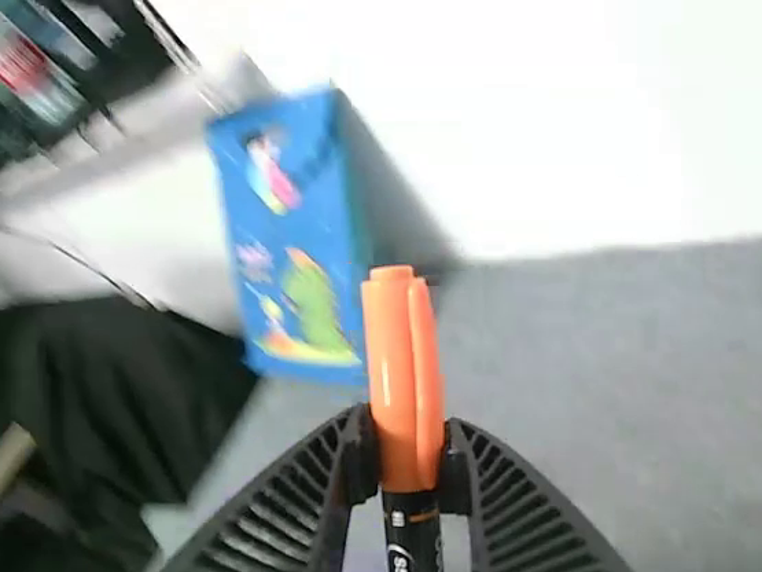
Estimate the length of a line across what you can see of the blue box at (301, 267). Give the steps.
Actual size ~ 29.6 cm
Endpoints: (271, 100), (322, 380)
Apparent size = sqrt((322 - 271)**2 + (380 - 100)**2) = 285 px
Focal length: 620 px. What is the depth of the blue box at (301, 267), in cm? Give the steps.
Depth = focal length * actual size / apparent size = 620 * 29.6 / 285 = 64.4 cm
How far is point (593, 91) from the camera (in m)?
0.461
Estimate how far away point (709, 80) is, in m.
0.422
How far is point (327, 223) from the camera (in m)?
0.624
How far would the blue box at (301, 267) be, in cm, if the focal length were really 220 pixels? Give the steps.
Depth = focal length * actual size / apparent size = 220 * 29.6 / 285 = 22.8 cm
